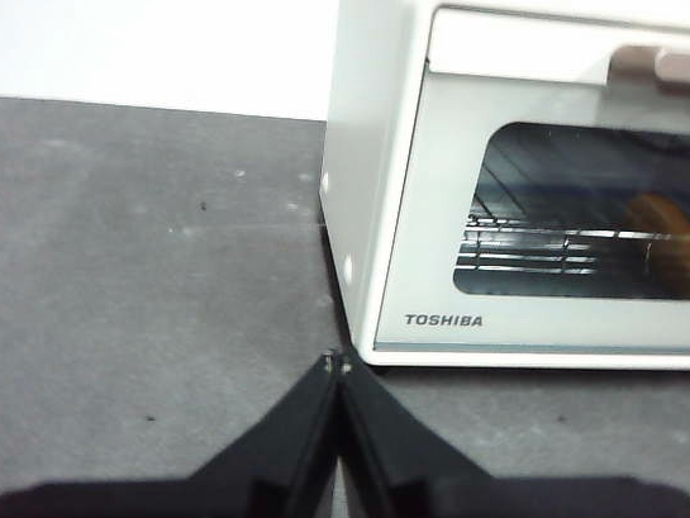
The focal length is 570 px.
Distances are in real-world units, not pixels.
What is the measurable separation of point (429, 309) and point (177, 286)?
18.1cm

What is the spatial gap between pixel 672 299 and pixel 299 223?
0.281 meters

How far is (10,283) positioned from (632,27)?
1.209 ft

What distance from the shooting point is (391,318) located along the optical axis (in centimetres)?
29.0

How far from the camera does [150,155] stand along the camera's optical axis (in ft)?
1.906

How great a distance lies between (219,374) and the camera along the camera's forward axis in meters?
0.317

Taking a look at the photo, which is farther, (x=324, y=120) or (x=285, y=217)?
(x=324, y=120)

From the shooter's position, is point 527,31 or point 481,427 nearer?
point 527,31

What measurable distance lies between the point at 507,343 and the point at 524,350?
0.41 inches

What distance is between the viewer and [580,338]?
0.311 m

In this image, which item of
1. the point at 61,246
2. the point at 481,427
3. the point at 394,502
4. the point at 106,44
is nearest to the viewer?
the point at 394,502

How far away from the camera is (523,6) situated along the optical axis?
21.3 centimetres

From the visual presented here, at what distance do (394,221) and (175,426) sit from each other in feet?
0.481

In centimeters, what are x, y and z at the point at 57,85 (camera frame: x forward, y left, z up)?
(69.7, 35.0, 21.1)

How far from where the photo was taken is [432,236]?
0.267m

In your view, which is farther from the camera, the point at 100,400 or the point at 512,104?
the point at 100,400

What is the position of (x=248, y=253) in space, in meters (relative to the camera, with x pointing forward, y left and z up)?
(0.433, 0.073, 0.004)

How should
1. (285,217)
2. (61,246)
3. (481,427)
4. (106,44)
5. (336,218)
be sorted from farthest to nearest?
(106,44) > (285,217) > (61,246) > (336,218) > (481,427)

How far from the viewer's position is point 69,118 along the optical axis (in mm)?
646

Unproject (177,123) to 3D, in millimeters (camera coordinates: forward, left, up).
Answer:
(676, 197, 160)

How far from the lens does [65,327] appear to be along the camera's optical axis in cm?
33.5

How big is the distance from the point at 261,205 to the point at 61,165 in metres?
0.196

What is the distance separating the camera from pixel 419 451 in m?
0.085
